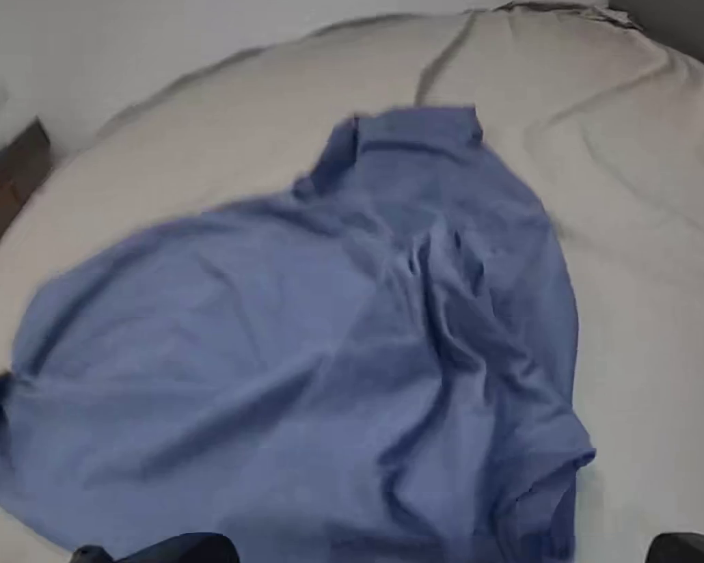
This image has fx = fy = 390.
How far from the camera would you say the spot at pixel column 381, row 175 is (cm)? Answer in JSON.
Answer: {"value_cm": 35.4}
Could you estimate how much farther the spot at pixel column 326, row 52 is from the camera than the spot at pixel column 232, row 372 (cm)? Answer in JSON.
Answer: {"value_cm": 64.4}
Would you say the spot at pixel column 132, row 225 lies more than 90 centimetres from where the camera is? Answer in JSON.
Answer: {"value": false}
